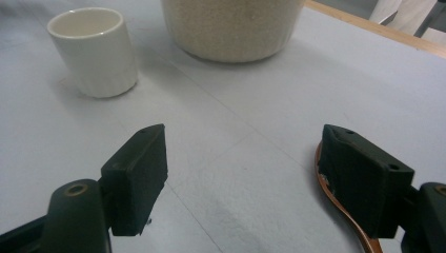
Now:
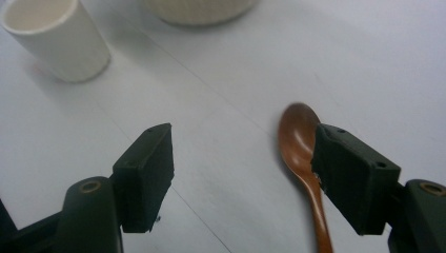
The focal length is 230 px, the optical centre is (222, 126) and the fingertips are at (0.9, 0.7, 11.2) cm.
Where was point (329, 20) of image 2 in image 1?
[352, 71]
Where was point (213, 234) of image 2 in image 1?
out of view
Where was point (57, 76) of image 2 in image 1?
[81, 90]
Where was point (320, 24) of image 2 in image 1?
[343, 74]
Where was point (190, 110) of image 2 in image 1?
[217, 135]
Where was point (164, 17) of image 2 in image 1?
[196, 51]
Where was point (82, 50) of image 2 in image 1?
[115, 65]
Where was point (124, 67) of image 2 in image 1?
[150, 91]
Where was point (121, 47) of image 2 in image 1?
[149, 74]
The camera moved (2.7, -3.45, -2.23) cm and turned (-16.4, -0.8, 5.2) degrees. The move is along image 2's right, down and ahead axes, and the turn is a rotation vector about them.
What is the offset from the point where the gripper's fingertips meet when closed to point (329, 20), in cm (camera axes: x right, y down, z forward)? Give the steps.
In image 1: (352, 71)
Lens distortion: small
Without the rotation = (352, 71) rotated by (16.4, 0.8, -5.2) degrees = (364, -21)
Parallax in y = -21 - 20 = -41 px
Pixels from centre = -21 - 126 = -147 px
Depth = (focal length * move down - pixels from centre * move ahead) / parallax = (230 * (-3.45) - (-147) * (-2.23)) / (-41) = (-793.5 - 327.81) / (-41) = -1121.31 / (-41) = 27.3 cm
Right of the camera: about 12.9 cm
Down from the camera: about -12.7 cm
From the fingertips = (right, down, depth) - fingertips = (12.9, -12.7, 27.3) - (0.9, 0.7, 11.2) = (12.0, -13.4, 16.1) cm
Between the fingers? no
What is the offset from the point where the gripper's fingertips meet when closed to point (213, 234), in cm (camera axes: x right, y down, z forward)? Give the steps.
In image 1: out of view, so can't triangulate
Depth by eye: about 17.5 cm
Right of the camera = (x - centre x) * depth / focal length = (213 - 222) * 17.5 / 230 = -0.7 cm
Down from the camera = (y - centre y) * depth / focal length = (234 - 126) * 17.5 / 230 = 8.2 cm
From the fingertips = (right, down, depth) - fingertips = (-0.7, 8.2, 17.5) - (0.9, 0.7, 11.2) = (-1.6, 7.5, 6.3) cm
Between the fingers? no
